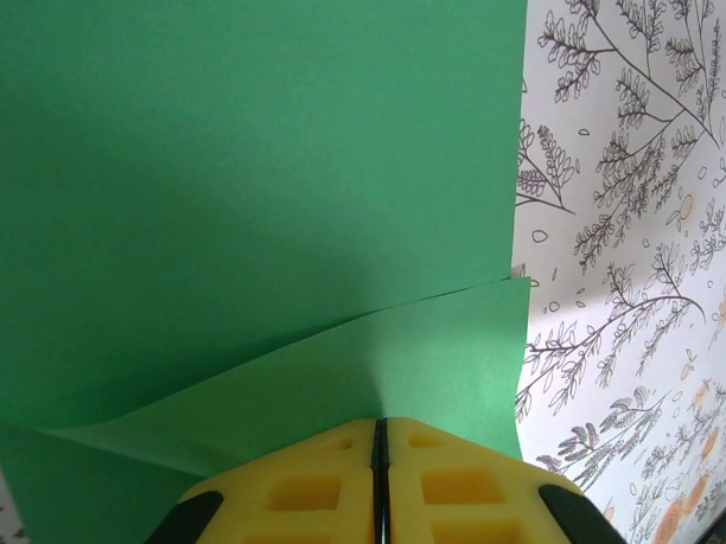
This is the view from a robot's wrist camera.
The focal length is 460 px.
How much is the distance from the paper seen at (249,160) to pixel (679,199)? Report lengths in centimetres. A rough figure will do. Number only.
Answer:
15
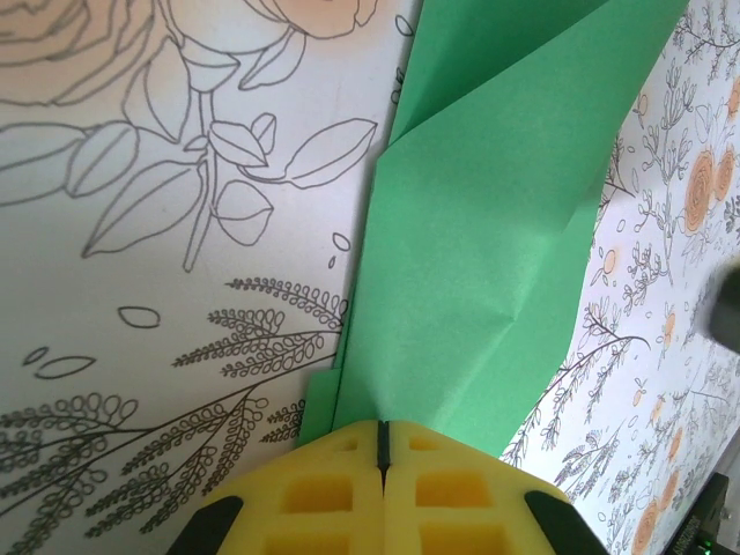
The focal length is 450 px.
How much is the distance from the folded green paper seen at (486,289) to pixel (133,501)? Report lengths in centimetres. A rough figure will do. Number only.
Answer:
7
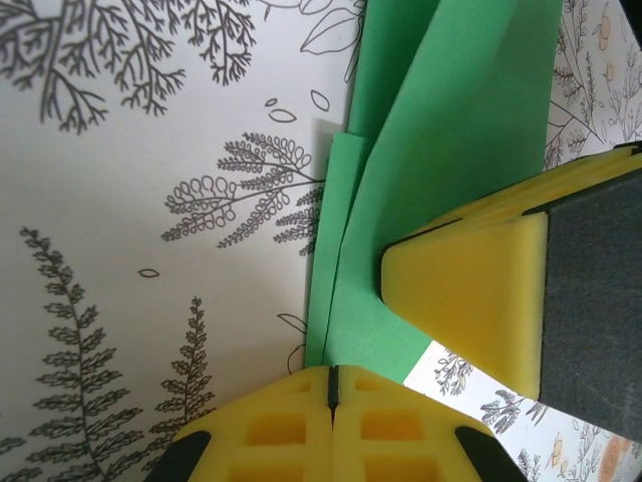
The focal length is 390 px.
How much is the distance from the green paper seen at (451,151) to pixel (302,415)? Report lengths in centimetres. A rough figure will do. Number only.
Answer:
8
